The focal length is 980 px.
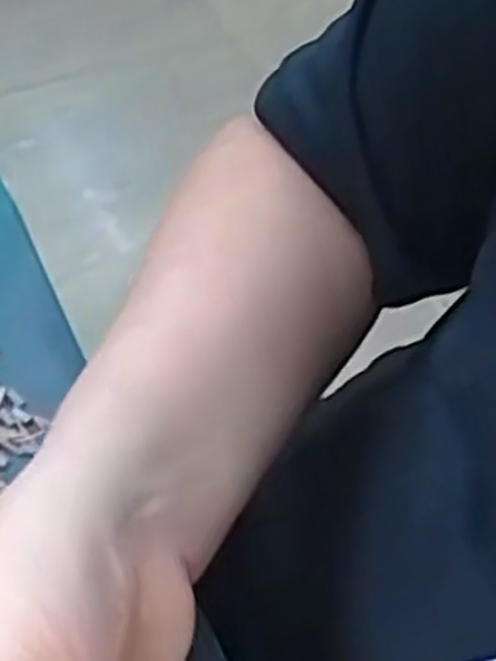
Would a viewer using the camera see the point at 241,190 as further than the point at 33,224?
No

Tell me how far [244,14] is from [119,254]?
491 mm

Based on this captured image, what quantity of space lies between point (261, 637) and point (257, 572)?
2.1 cm

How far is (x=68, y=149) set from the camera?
1446mm

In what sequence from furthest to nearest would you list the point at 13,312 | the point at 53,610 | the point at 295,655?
the point at 13,312 → the point at 295,655 → the point at 53,610

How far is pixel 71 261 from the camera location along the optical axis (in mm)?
1341

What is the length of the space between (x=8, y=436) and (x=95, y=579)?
5.32 inches

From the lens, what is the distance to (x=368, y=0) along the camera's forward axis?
0.322 metres

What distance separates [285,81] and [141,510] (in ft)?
0.610

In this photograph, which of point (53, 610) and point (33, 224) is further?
point (33, 224)

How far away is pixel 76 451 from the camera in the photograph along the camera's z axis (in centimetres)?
23.9

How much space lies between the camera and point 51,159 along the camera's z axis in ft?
4.684

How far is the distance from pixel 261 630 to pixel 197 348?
111 mm

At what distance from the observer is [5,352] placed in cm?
36.5

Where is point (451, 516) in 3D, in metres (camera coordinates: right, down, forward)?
(0.059, 0.054, 0.295)

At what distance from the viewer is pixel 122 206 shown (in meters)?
1.417

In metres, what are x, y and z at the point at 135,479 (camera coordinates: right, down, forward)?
(-0.029, 0.037, 0.249)

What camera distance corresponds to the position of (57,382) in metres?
0.361

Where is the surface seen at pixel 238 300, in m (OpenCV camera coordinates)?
(-0.003, -0.009, 0.303)

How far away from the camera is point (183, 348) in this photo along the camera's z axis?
11.03 inches

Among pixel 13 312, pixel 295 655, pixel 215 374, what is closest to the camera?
pixel 215 374

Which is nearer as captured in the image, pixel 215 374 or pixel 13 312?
pixel 215 374

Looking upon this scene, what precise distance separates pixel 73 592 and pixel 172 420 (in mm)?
64
